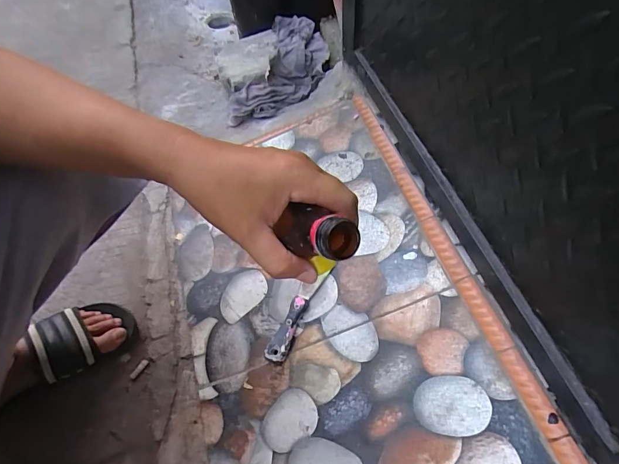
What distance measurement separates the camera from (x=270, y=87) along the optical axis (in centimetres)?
85.8

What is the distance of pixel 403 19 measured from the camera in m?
0.490

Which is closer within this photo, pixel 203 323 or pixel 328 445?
pixel 328 445

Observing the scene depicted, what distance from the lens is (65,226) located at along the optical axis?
1.263 ft

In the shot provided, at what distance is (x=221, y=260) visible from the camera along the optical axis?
63.4 cm

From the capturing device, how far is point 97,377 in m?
0.570

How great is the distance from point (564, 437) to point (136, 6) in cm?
165.1

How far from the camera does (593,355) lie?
1.110 ft

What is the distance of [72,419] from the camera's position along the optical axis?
21.06 inches

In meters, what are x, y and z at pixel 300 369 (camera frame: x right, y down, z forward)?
(-0.013, 0.189, 0.509)

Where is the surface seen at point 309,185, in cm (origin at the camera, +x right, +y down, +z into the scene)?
(0.0, -3.1, 25.1)

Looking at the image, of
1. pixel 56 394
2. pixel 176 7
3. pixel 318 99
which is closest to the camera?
pixel 56 394

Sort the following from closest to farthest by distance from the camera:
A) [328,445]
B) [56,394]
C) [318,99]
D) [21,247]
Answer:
[21,247]
[328,445]
[56,394]
[318,99]

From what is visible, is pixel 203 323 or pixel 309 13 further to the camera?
pixel 309 13

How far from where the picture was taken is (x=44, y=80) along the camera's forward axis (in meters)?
0.287

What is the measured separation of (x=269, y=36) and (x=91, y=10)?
811 mm

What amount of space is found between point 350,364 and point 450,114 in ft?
1.128

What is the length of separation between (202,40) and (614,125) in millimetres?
1253

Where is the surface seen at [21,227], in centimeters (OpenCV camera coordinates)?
(-26.2, -0.4, 33.9)

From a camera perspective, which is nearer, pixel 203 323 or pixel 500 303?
pixel 500 303

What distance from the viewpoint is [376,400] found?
468 mm

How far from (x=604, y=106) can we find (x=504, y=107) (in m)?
0.106
